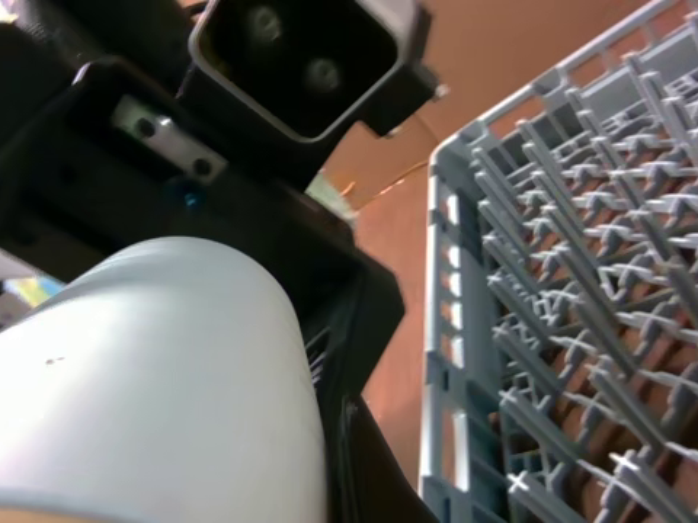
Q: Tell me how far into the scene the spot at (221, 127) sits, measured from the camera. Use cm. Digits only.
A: 13.9
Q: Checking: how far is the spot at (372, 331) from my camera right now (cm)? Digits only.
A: 13.7
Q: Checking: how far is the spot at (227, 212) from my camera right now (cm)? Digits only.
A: 14.3
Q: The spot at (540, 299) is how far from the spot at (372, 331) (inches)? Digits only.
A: 13.5
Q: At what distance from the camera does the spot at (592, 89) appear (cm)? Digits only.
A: 51.7
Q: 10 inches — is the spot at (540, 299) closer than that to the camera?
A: no
